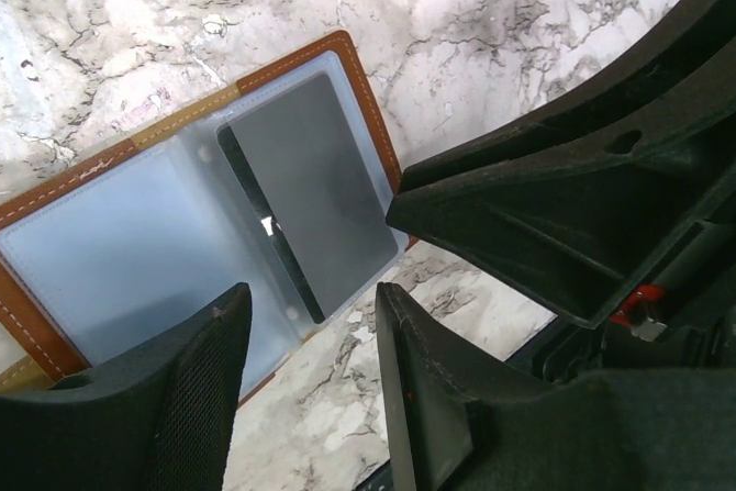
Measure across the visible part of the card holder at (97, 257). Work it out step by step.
True size ≈ 15.7 cm
Edge pixels: (27, 350), (393, 156)
Size in pixels = √((393 − 27)² + (350 − 156)²) = 414 px
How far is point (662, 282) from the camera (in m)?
0.147
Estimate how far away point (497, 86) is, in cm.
27.2
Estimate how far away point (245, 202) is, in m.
0.171
